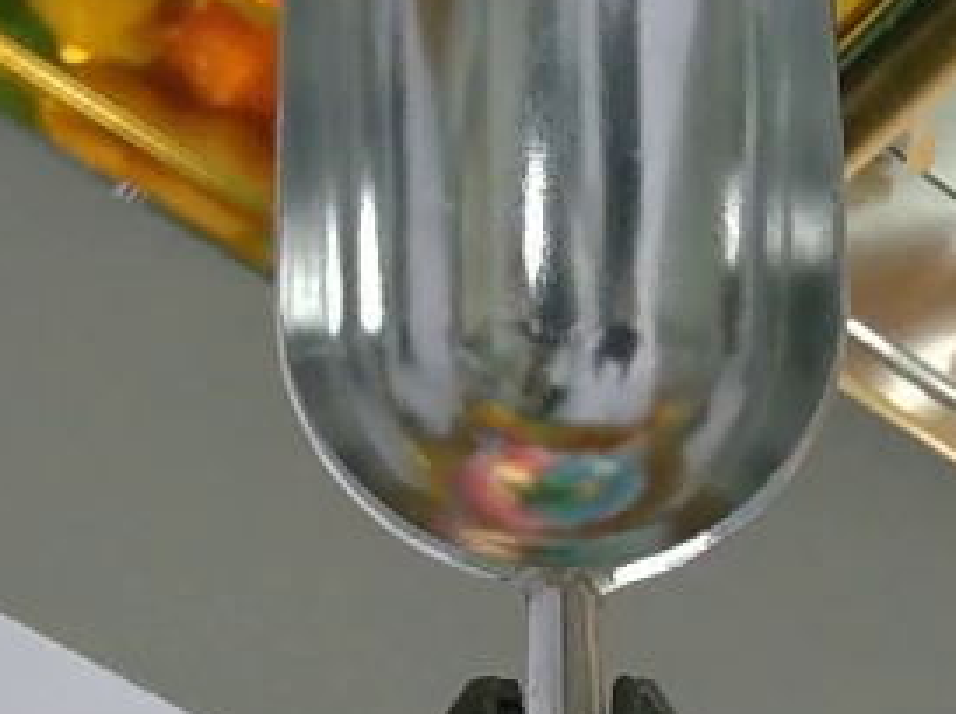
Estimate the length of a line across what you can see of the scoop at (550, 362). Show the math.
Physical span: about 5.6 cm
Endpoints: (285, 362), (835, 362)
Span in the image = 835 - 285 = 550 px
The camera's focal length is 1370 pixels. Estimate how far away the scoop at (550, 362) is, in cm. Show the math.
Depth = focal length * physical span / span in the image = 1370 * 5.6 / 550 = 13.9 cm
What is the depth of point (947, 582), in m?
0.312
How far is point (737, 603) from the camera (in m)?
0.342
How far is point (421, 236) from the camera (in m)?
0.133
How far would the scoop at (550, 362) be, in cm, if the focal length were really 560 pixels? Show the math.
Depth = focal length * physical span / span in the image = 560 * 5.6 / 550 = 5.7 cm
